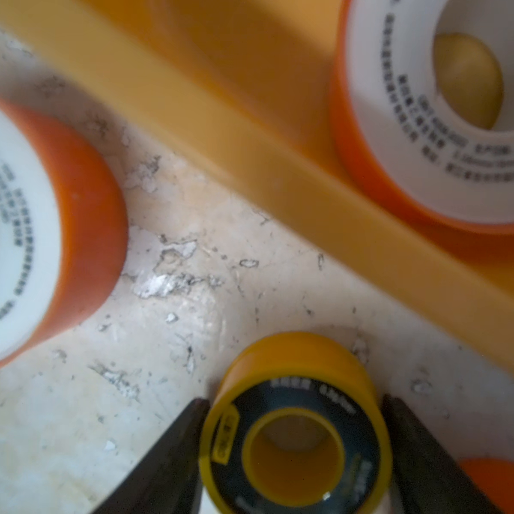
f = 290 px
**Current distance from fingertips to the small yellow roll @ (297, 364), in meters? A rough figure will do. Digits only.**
0.03

